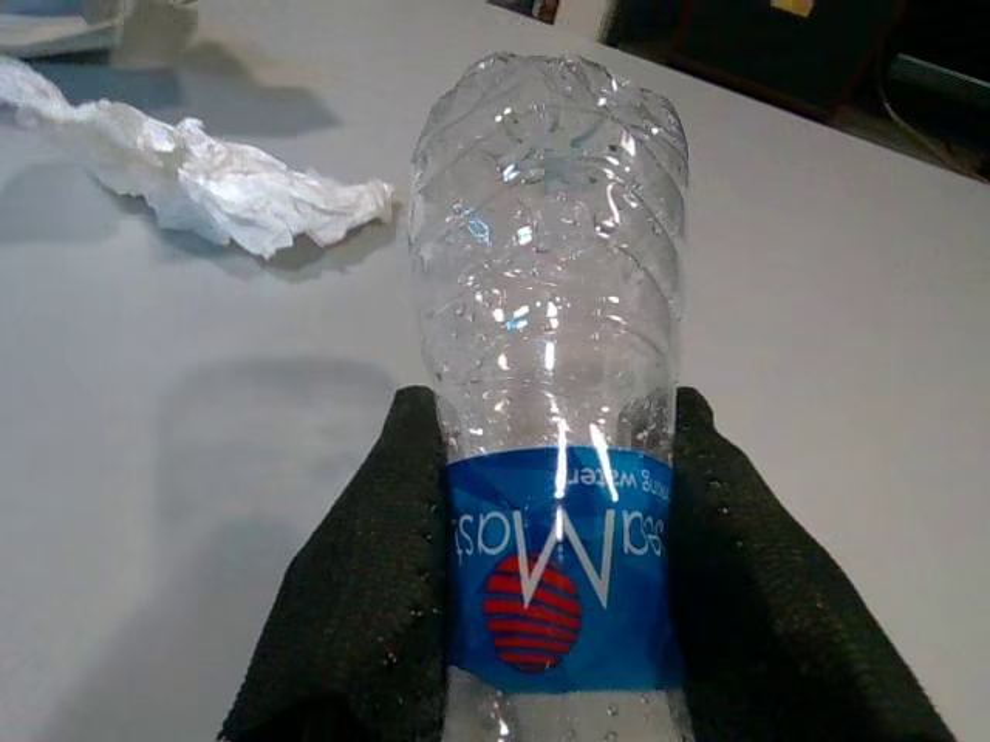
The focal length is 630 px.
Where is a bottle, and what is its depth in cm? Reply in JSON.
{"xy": [551, 163], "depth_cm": 9.3}
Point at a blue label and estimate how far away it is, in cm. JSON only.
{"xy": [559, 540], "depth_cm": 6.6}
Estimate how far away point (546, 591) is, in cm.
6.6
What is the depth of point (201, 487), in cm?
12.7
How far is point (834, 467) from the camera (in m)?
0.178
